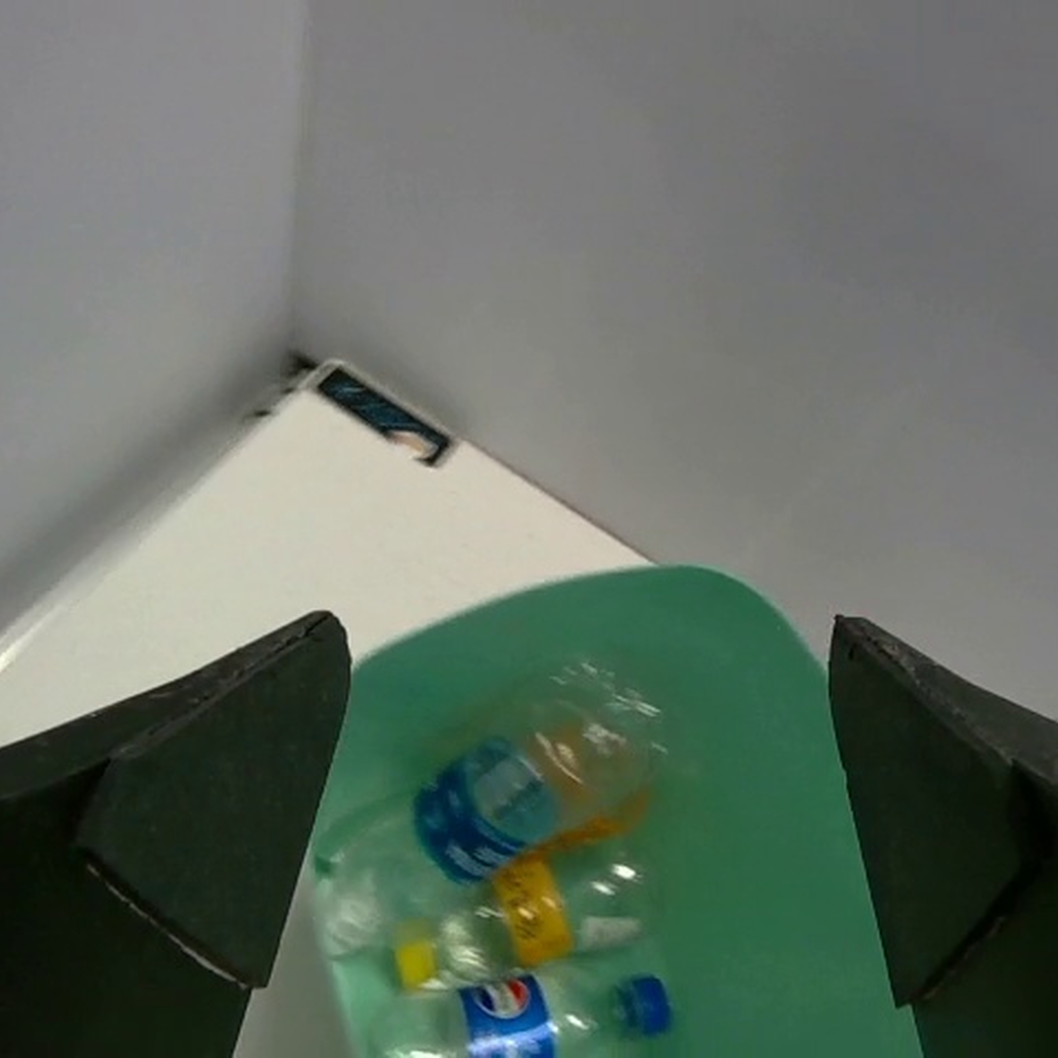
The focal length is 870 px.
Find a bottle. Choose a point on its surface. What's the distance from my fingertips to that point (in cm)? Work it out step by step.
Where the fingertips would meet: at (584, 635), depth ~ 14.9 cm
Bottle: at (547, 1015), depth ~ 46.8 cm
Forward = object depth - fingertip depth = 46.8 - 14.9 = 31.9 cm
Right of the fingertips ~ -3.2 cm
Down from the fingertips ~ 24.4 cm
Straight-line distance = sqrt(forward**2 + right**2 + down**2) = sqrt(31.9**2 + (-3.2)**2 + 24.4**2) = 40.3 cm
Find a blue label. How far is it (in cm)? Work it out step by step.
Position in the image: (488, 805)
Edges: (429, 850), (537, 774)
Size in pixels = sqrt((537 - 429)**2 + (850 - 774)**2) = 132 px
True size ~ 6.0 cm
Depth = focal length * true size / size in pixels = 870 * 6.0 / 132 = 39.5 cm
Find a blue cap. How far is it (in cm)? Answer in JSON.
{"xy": [644, 1001], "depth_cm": 47.5}
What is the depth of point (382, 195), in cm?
53.0
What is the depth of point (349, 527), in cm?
59.4
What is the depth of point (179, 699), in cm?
10.2
